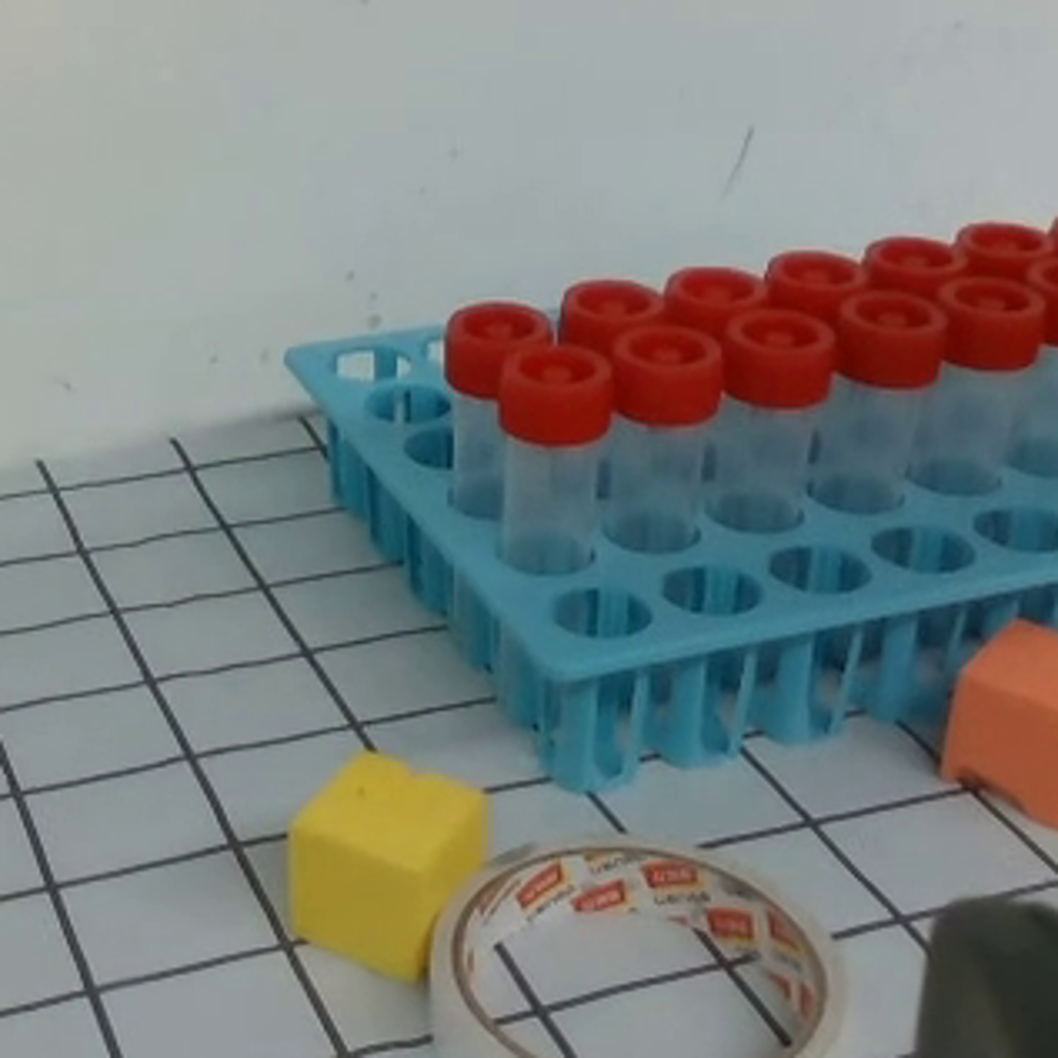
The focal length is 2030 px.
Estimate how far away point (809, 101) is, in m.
0.737
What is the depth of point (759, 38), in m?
0.717
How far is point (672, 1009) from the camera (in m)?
0.471
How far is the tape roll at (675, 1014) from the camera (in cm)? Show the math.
Real size ≈ 8.7 cm
Opposite edges: (433, 976), (835, 1040)
Size in pixels = √((835 - 433)² + (1040 - 976)²) = 407 px
Distance = focal length × real size / size in pixels = 2030 × 8.7 / 407 = 43.4 cm
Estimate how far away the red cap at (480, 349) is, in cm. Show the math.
Real size ≈ 2.8 cm
Opposite edges: (449, 381), (522, 308)
Size in pixels = √((522 - 449)² + (381 - 308)²) = 103 px
Distance = focal length × real size / size in pixels = 2030 × 2.8 / 103 = 55.2 cm
